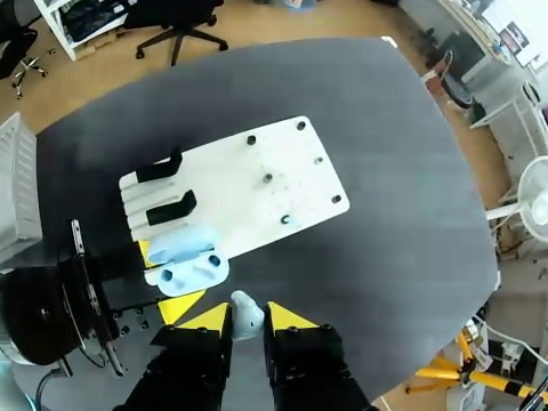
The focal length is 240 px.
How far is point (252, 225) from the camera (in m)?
0.313
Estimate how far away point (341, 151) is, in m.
0.350
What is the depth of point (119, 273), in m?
0.156
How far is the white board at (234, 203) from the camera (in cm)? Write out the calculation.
True size ≈ 15.7 cm
Endpoints: (211, 144), (252, 250)
Size in pixels = √((252 - 211)² + (250 - 144)²) = 114 px
Depth = focal length · true size / size in pixels = 240 · 15.7 / 114 = 33.1 cm
